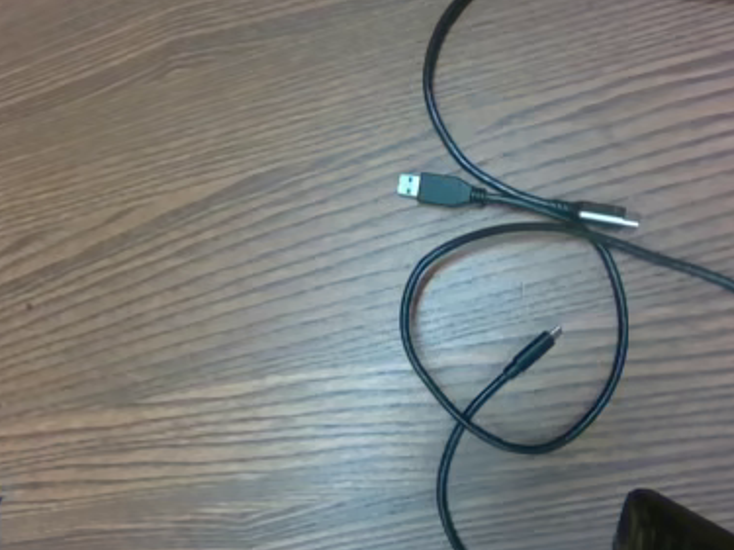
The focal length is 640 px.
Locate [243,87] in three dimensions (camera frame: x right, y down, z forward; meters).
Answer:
(-0.076, -0.115, 0.385)

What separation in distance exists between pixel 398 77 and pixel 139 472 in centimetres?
27.6

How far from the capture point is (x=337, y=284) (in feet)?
1.176

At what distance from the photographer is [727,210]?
0.330 m

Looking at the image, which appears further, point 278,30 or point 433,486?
point 278,30

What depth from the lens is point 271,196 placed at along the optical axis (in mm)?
372

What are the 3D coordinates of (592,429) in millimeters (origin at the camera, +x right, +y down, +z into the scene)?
(111, 78, 327)

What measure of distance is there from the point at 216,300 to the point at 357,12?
0.190m

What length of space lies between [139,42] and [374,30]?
0.506 ft

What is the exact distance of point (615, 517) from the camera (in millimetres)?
319

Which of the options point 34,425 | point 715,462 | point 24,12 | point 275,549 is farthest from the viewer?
point 24,12

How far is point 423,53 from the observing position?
368 millimetres

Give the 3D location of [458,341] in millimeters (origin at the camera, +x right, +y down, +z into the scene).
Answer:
(48, 36, 343)

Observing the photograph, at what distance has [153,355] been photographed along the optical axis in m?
0.372

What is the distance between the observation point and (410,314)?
0.350 metres

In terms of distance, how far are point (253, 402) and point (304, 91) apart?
185mm

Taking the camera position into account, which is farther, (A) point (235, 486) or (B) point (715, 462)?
(A) point (235, 486)

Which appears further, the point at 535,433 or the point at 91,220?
the point at 91,220

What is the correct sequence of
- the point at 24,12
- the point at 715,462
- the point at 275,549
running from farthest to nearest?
the point at 24,12 → the point at 275,549 → the point at 715,462

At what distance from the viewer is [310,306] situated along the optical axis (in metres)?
0.360

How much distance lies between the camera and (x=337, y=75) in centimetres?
37.6

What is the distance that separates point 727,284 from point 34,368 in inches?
15.52

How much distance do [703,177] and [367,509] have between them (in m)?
0.243
